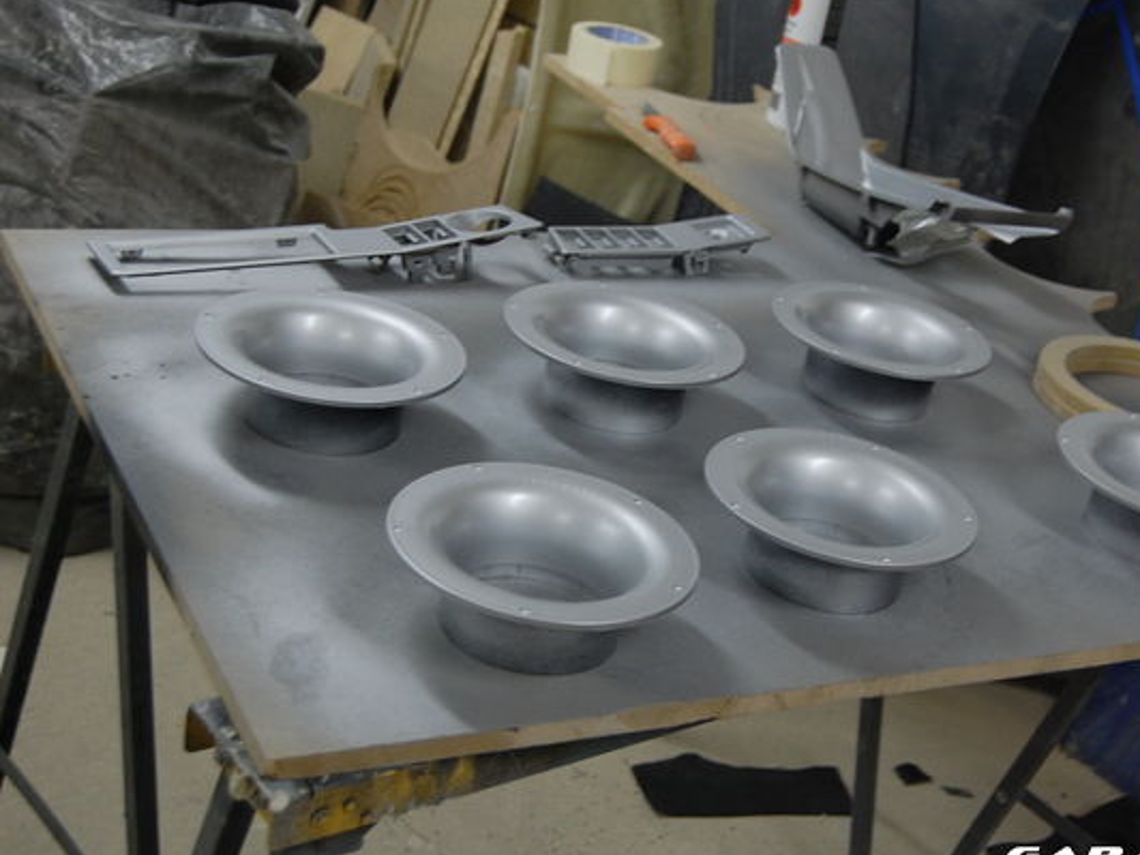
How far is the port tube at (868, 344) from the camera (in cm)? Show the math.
Edges: (773, 301), (991, 361)
Actual size: about 18.9 cm
Size in the image = sqrt((991 - 773)^2 + (361 - 301)^2) = 226 px
Focal length: about 1820 px
Depth = focal length * actual size / size in the image = 1820 * 18.9 / 226 = 152.2 cm
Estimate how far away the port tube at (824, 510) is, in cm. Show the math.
Edges: (703, 464), (968, 551)
Actual size: about 18.9 cm
Size in the image = sqrt((968 - 703)^2 + (551 - 464)^2) = 279 px
Depth = focal length * actual size / size in the image = 1820 * 18.9 / 279 = 123.3 cm
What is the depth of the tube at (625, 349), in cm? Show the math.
Edges: (502, 310), (744, 365)
Actual size: about 19.1 cm
Size in the image = sqrt((744 - 502)^2 + (365 - 310)^2) = 248 px
Depth = focal length * actual size / size in the image = 1820 * 19.1 / 248 = 140.2 cm
